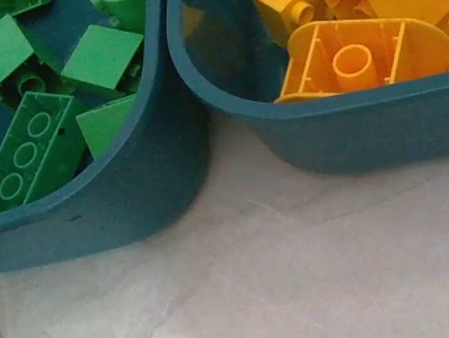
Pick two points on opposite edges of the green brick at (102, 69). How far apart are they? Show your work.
Real size ≈ 3.3 cm
Opposite edges: (95, 92), (116, 31)
Size in the image = √((116 − 95)² + (92 − 31)²) = 65 px
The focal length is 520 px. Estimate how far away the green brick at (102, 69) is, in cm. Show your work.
Depth = focal length × real size / size in the image = 520 × 3.3 / 65 = 26.4 cm
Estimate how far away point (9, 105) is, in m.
0.260
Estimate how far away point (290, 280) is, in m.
0.202
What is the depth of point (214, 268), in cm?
21.4
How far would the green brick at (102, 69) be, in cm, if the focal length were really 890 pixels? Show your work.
Depth = focal length × real size / size in the image = 890 × 3.3 / 65 = 45.2 cm
